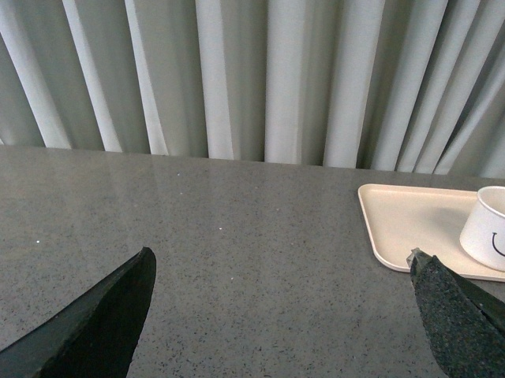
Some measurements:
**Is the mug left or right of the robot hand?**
Right

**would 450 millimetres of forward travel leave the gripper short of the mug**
No

